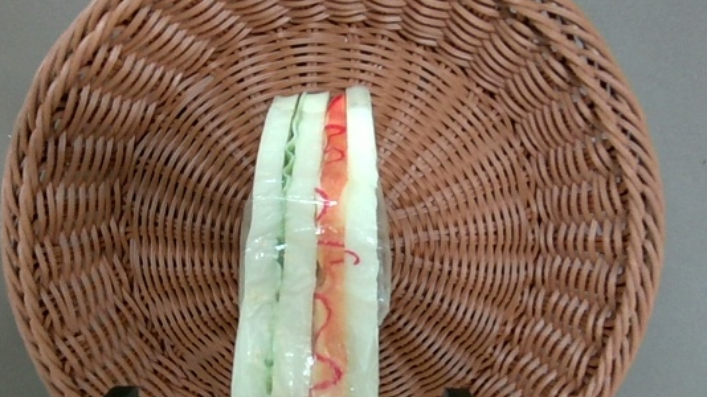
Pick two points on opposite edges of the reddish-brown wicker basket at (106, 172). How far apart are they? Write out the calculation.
Actual size ≈ 28.9 cm
Edge pixels: (37, 369), (619, 70)
Apparent size = √((619 - 37)² + (369 - 70)²) = 654 px
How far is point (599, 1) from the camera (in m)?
0.255
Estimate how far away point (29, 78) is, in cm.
26.5
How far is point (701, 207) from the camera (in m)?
0.277
